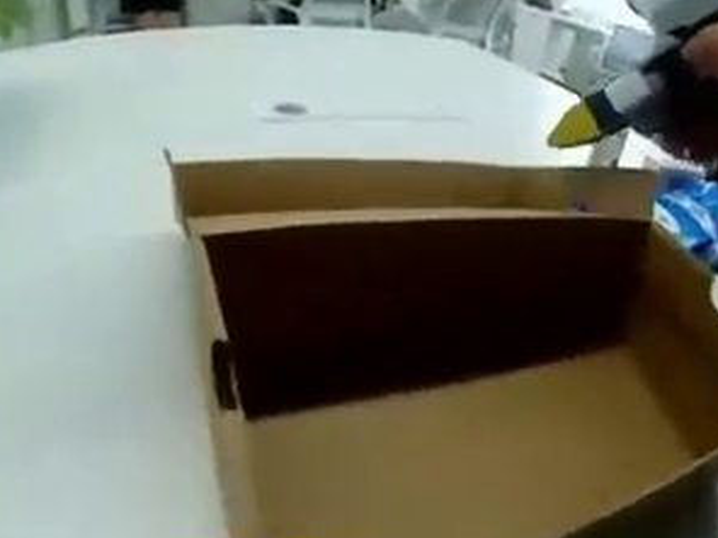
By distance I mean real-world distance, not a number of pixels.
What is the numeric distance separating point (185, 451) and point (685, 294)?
300 mm

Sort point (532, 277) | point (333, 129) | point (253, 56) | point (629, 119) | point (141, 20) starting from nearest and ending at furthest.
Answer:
1. point (532, 277)
2. point (629, 119)
3. point (333, 129)
4. point (253, 56)
5. point (141, 20)

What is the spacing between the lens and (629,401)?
0.902ft

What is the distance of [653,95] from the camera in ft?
0.947

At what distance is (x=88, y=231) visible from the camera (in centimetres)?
34.4

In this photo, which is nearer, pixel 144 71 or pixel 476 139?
pixel 476 139

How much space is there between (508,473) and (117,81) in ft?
2.277

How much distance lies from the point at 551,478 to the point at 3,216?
0.429 meters

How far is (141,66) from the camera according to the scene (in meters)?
0.712

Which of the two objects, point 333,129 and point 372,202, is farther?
point 333,129

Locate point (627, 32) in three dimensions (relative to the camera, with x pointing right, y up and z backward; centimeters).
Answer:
(254.0, 218.8, -389.4)

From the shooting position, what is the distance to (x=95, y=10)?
258.1cm

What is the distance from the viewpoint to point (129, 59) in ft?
2.448

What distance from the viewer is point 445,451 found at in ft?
0.752

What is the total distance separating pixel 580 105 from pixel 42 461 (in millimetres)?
399

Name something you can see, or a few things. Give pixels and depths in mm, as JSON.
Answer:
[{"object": "open shoe box", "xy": [479, 364], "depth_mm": 276}]

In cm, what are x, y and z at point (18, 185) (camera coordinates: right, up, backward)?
(-30.5, 8.5, -38.8)

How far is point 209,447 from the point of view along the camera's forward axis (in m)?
0.223
